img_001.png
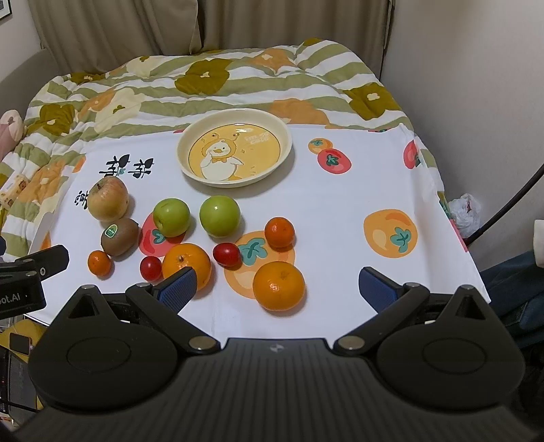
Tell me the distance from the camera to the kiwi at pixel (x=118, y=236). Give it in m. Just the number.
0.301
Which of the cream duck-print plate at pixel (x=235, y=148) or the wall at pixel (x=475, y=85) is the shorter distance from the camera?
cream duck-print plate
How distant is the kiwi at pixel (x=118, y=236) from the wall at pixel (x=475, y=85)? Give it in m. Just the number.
1.052
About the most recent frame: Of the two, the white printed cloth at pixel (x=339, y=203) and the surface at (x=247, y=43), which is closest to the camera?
white printed cloth at pixel (x=339, y=203)
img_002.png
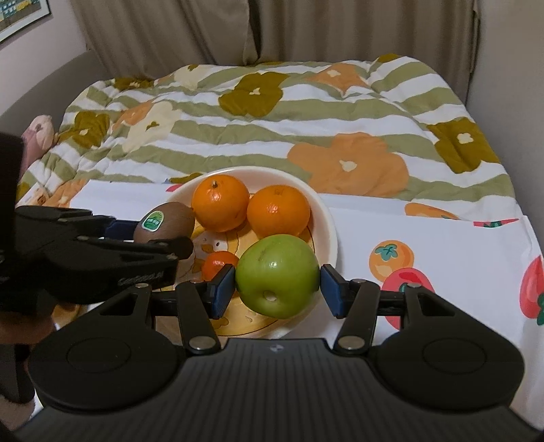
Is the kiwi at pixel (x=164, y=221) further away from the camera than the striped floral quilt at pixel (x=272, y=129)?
No
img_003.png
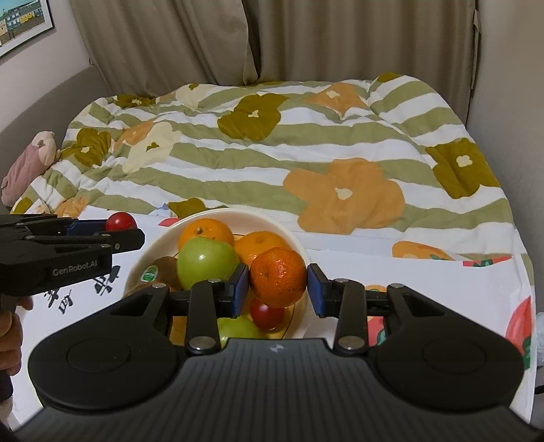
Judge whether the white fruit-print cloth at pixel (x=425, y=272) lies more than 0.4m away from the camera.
No
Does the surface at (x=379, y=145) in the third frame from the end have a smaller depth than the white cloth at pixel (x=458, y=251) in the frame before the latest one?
No
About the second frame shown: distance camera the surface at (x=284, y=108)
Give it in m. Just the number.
0.708
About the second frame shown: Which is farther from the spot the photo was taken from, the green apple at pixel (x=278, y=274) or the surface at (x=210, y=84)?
surface at (x=210, y=84)
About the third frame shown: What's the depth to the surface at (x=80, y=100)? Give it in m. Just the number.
1.058
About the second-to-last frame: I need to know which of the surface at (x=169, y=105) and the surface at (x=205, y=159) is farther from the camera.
surface at (x=169, y=105)
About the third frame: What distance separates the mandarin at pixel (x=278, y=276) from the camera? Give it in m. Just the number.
0.129
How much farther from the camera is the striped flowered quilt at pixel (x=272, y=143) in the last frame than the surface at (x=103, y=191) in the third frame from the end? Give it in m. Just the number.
0.429
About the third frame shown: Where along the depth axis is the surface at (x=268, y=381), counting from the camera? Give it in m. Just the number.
0.044
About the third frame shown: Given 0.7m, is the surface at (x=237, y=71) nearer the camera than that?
No
